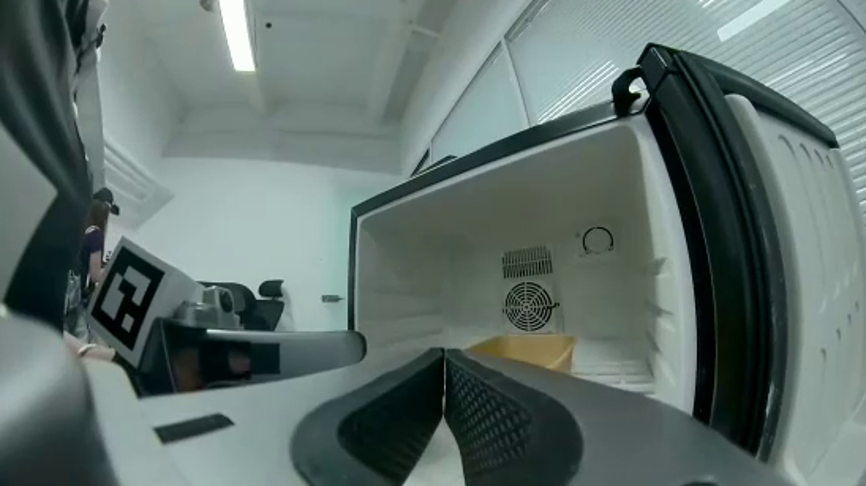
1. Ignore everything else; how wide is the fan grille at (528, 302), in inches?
Looks like 3.2in.
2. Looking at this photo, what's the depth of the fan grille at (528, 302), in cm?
About 37.7cm from the camera.
